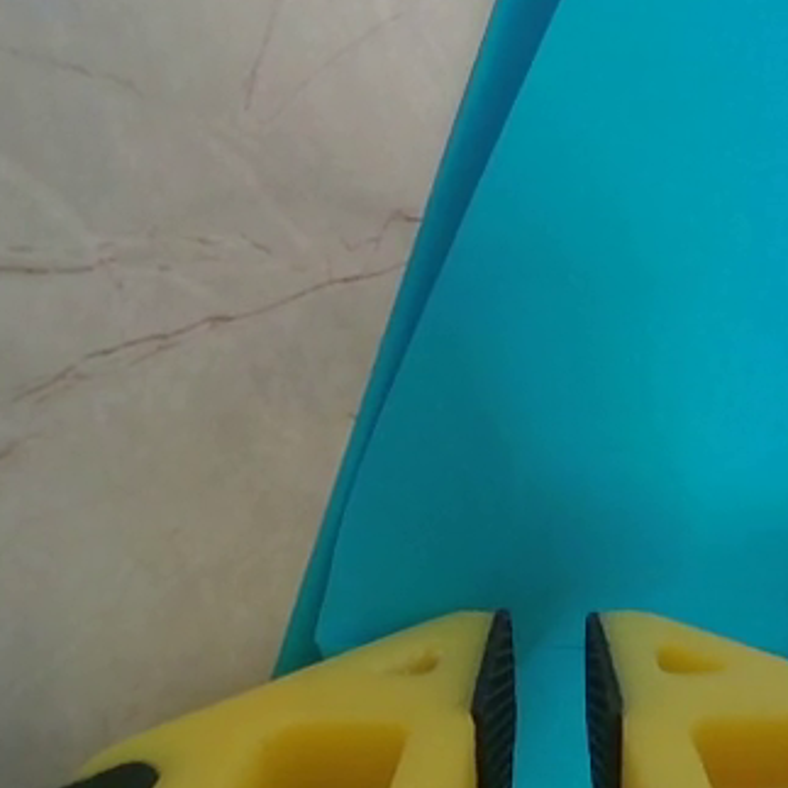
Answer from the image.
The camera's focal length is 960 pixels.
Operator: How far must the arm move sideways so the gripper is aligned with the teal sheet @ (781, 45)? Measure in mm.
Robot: right by 26 millimetres
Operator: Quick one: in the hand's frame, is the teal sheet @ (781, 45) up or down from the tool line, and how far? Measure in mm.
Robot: up by 51 millimetres
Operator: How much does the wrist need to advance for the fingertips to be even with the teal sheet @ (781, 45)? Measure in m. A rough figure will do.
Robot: 0.04 metres
